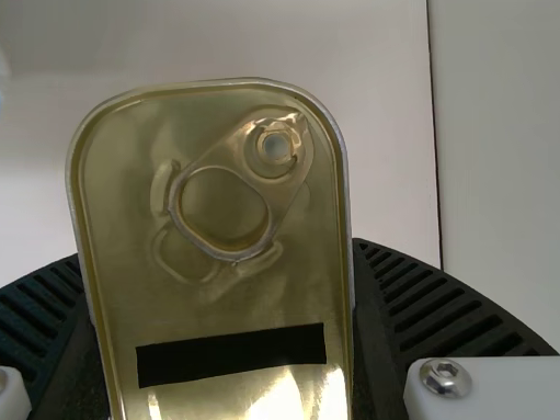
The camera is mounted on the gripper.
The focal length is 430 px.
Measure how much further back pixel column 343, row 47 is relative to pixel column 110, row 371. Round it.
12 cm.
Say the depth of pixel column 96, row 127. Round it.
8 cm.
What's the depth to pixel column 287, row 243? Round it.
9 cm.
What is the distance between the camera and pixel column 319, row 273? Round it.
9 cm.
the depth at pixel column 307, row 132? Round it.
8 cm.
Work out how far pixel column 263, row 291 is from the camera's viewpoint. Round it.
9 cm.
